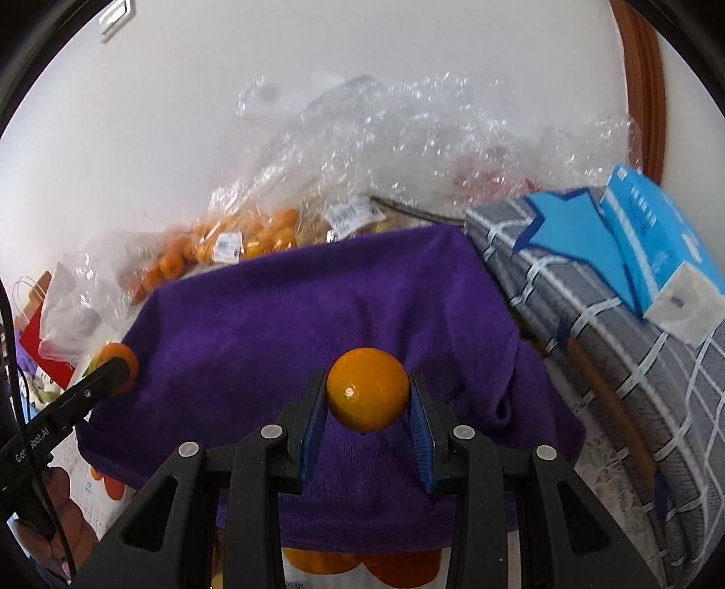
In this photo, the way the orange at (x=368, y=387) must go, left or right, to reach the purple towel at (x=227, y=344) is left.
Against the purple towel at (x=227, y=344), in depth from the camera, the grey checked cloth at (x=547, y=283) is closer.
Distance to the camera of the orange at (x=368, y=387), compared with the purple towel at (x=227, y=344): closer.
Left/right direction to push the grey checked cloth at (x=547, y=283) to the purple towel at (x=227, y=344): left.
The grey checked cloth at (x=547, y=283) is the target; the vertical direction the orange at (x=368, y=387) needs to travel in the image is up.
